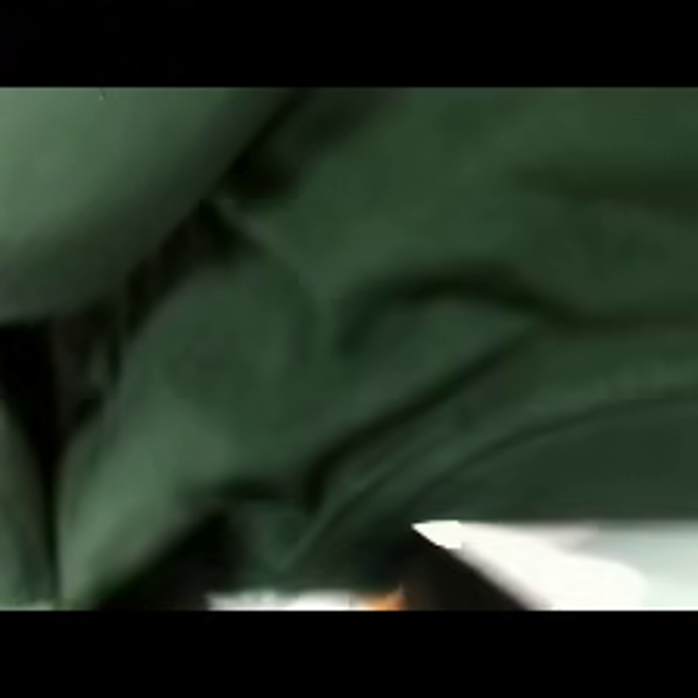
Camera distance of the point at (x=440, y=587)?
Answer:
approx. 6 inches
